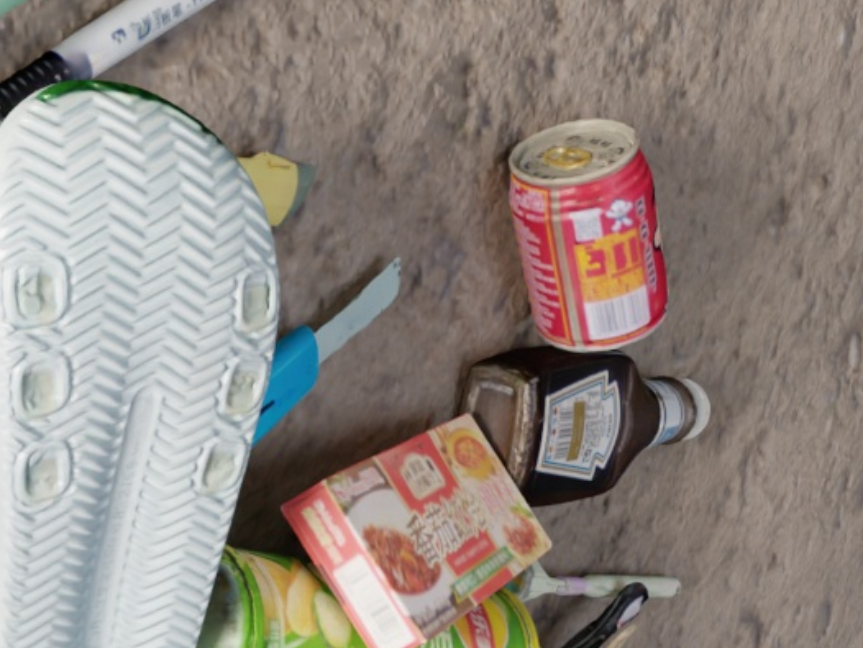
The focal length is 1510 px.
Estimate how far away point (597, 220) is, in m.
0.685
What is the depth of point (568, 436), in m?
0.761
